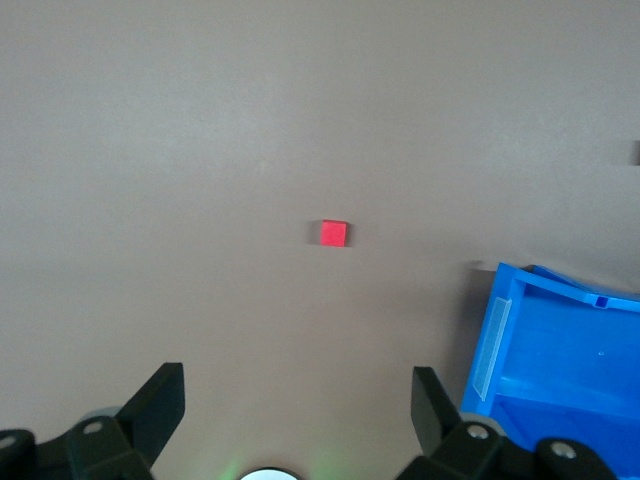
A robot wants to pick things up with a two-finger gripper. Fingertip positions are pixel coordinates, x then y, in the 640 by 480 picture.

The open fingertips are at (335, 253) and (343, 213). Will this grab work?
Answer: Yes

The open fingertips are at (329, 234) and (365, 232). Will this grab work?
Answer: No

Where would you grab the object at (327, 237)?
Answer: [[315, 232], [352, 232]]

